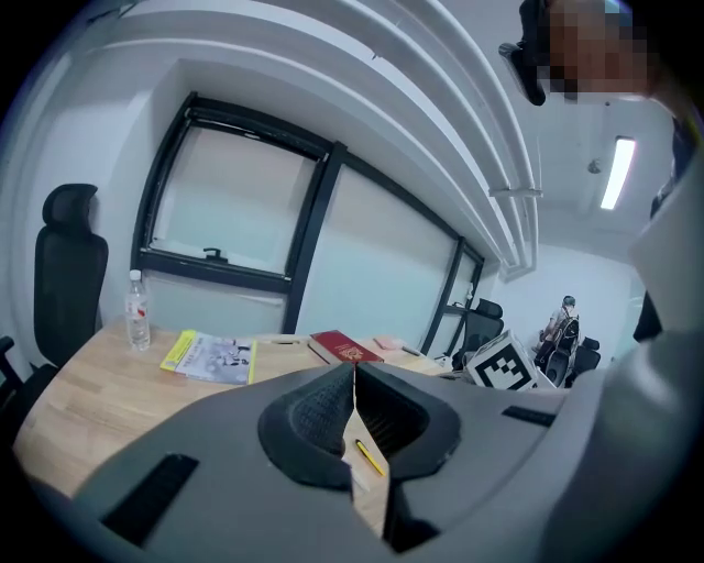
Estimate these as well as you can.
Estimate how far from the lens the surface at x=398, y=307 is. (Unit: m)
1.551

Estimate how far from the lens the surface at x=285, y=386 is. (Unit: m)
0.072

Estimate how far from the lens the surface at x=268, y=371 is. (Unit: m)
0.448

Estimate how far from the lens the surface at x=409, y=208 is. (Unit: m)
1.335

Estimate how far from the lens the surface at x=301, y=295 is. (Unit: m)
0.957

Estimate how far from the lens the surface at x=348, y=254 is. (Unit: m)
1.149

i need the depth for the surface at x=242, y=295
(Unit: m)
0.855

what is distance between the surface at x=242, y=295 and the surface at x=301, y=295
(Unit: m)
0.351

